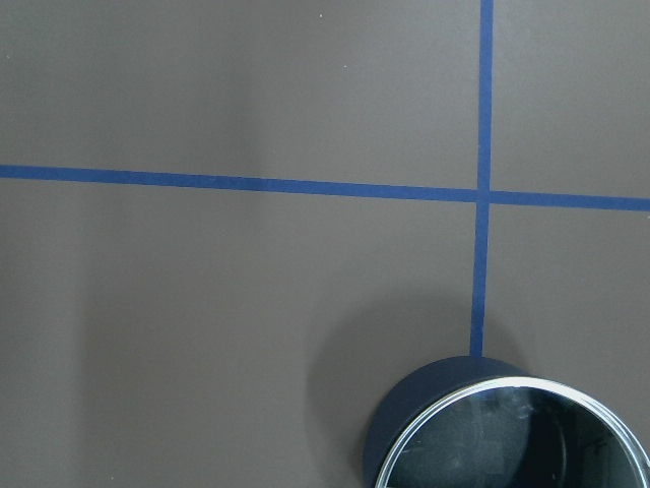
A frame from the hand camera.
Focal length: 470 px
[request] Judging from the image, how far is the surface at column 263, row 365 from the surface at column 38, row 227? Tell me briefly.
[reply] Just about 0.205 m.
[request] camera to the surface at column 31, row 228 distance pls
Tell me briefly.
[reply] Looks like 0.364 m.
[request] Guess how far the surface at column 387, row 412 is from the lens. Answer in a sentence.
[reply] That's 0.337 m.
[request] How far does the surface at column 387, row 412 sit from the surface at column 579, row 133? Tell me briefly.
[reply] 0.262 m or so.
[request] How much distance lies between the surface at column 70, row 289 and the surface at column 31, row 228, point to point? Tell me briefly.
[reply] About 0.056 m.
[request] depth of the surface at column 579, row 133
Answer in a sentence.
[reply] I'd say 0.371 m.
[request] The surface at column 223, row 298 is how far from the camera? Answer in a sentence.
[reply] The depth is 0.366 m.
[request] Looking at this photo, what's the depth of the surface at column 38, row 227? Tell me briefly.
[reply] Approximately 0.364 m.
